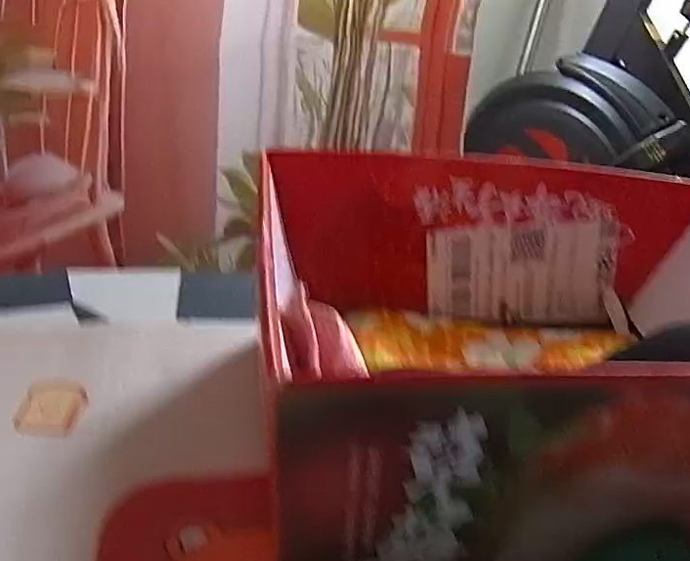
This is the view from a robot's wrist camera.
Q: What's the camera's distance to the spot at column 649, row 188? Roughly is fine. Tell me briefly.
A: Looks like 46 centimetres.
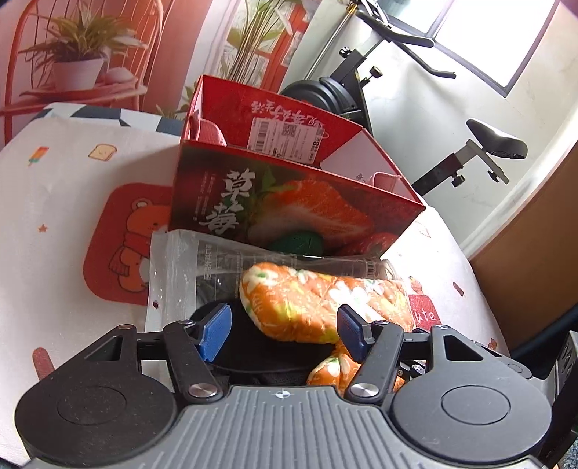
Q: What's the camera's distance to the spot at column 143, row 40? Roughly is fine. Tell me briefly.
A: Looks like 50 centimetres.
